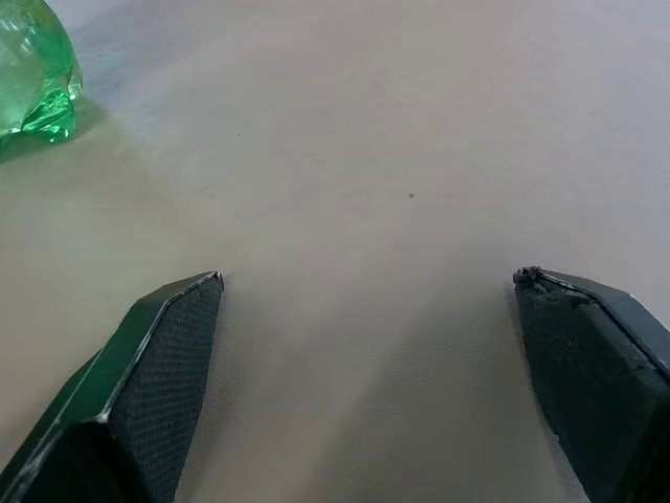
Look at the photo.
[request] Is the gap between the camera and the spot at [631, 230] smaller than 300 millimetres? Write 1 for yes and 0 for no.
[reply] 1
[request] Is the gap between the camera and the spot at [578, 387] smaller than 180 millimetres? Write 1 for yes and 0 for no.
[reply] 1
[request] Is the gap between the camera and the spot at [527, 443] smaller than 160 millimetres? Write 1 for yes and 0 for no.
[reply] 1
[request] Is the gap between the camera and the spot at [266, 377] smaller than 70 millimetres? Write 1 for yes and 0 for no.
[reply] 0
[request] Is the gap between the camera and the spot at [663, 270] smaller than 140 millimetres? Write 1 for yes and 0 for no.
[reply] 1
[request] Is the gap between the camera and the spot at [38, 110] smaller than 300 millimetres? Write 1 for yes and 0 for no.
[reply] 1
